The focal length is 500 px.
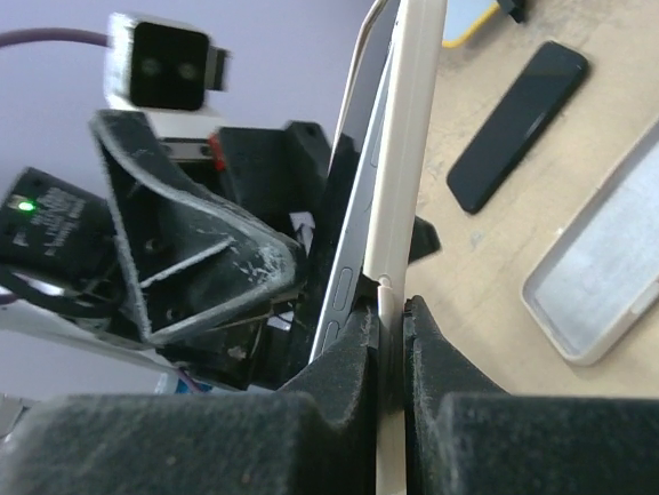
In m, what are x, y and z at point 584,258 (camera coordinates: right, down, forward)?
(0.151, 0.007, 0.277)

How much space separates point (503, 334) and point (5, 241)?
0.29 metres

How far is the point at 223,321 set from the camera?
194mm

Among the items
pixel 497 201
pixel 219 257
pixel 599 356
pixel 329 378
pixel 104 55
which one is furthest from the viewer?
pixel 104 55

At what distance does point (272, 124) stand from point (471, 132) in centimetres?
31.9

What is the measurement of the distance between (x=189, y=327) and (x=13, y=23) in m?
0.58

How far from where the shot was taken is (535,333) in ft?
0.96

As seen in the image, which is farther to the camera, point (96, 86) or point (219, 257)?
point (96, 86)

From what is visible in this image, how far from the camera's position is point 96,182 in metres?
0.70

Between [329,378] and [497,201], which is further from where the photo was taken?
[497,201]

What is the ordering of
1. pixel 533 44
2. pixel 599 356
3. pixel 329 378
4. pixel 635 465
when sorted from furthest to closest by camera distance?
pixel 533 44, pixel 599 356, pixel 329 378, pixel 635 465

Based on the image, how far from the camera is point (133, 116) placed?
0.744 feet

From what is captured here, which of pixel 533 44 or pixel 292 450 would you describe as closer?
pixel 292 450

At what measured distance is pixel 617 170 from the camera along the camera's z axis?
0.896 ft

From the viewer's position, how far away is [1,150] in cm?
66.7

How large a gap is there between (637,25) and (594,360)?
0.23 meters

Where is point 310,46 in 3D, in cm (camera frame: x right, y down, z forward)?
(-2.3, -26.0, 65.4)

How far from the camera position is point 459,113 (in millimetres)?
492

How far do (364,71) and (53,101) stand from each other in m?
0.60

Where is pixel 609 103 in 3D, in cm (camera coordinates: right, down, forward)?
(18.8, -9.7, 31.1)

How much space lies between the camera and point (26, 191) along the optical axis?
0.28m

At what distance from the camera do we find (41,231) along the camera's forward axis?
275mm

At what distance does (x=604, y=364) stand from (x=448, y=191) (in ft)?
0.79
